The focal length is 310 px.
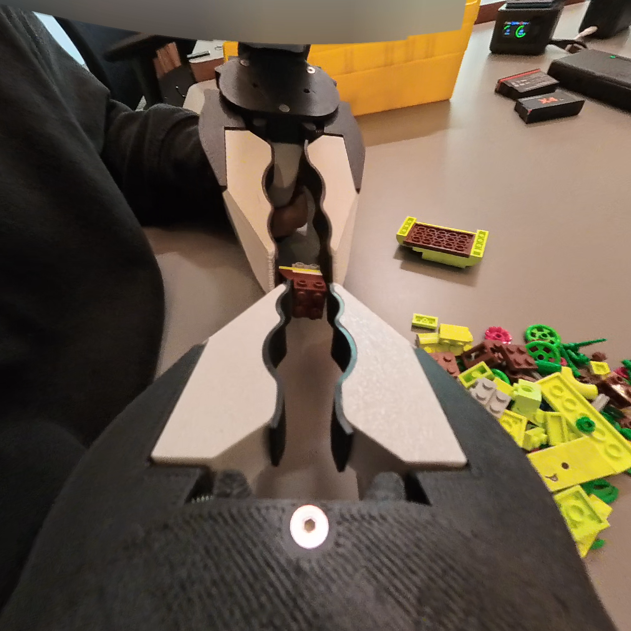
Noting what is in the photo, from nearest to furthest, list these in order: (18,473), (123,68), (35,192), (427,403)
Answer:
(427,403), (18,473), (35,192), (123,68)

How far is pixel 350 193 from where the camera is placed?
0.171m

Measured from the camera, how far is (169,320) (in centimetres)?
24.5

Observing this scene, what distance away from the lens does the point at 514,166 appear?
30.5 centimetres

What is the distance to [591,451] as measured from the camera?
14.4cm

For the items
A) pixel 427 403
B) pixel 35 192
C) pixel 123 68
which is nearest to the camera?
pixel 427 403

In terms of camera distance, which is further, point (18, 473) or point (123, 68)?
point (123, 68)

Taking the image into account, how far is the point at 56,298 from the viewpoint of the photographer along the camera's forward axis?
0.589 ft

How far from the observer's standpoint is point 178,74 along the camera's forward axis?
110.2 centimetres

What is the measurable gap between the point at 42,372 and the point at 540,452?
0.258 metres

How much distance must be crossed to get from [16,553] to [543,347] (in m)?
0.270

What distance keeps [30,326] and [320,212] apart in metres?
0.168

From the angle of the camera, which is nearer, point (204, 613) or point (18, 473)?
point (204, 613)

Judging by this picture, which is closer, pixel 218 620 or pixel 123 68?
pixel 218 620

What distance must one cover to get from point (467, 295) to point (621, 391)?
95mm

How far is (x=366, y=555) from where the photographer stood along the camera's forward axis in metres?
0.047

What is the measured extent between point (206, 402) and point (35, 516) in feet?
0.415

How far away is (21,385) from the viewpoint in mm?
158

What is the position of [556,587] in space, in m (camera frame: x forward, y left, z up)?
(0.048, -0.036, -0.041)

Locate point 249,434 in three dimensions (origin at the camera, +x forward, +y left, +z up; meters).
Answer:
(0.068, 0.014, -0.026)

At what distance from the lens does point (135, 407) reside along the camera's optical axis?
0.074 metres

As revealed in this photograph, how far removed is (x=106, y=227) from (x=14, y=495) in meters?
0.162

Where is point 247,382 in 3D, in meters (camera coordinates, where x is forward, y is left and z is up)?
(0.081, 0.018, -0.018)
